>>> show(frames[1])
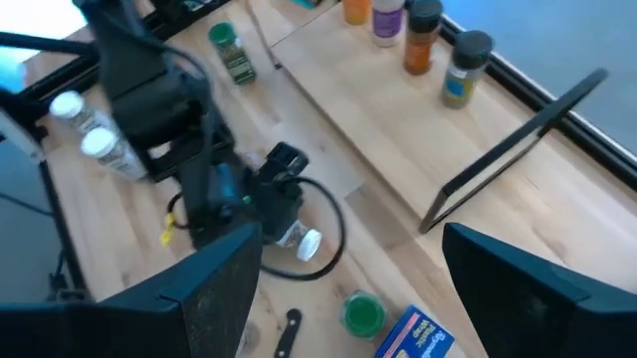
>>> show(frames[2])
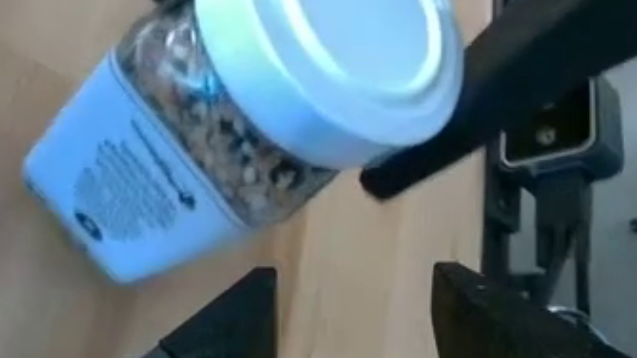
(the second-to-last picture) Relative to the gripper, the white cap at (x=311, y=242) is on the left.
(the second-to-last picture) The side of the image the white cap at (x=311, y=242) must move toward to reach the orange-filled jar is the right.
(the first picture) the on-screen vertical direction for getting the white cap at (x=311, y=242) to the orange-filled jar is up
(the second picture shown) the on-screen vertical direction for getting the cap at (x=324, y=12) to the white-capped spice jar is down
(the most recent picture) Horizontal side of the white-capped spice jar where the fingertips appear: right
